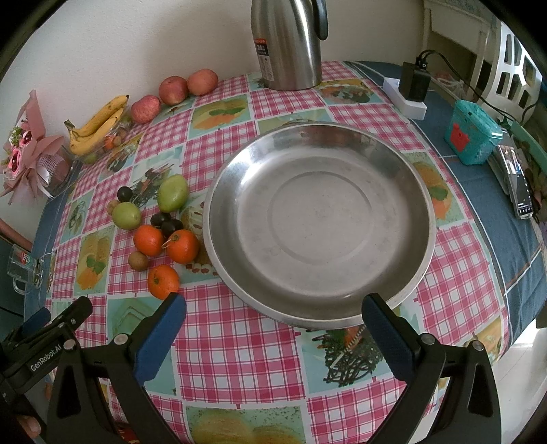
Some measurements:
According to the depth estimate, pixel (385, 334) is 75 mm from the camera.
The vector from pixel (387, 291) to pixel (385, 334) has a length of 94 mm.
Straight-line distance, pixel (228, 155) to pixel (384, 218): 223 mm.
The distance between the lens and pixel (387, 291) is 155 mm.
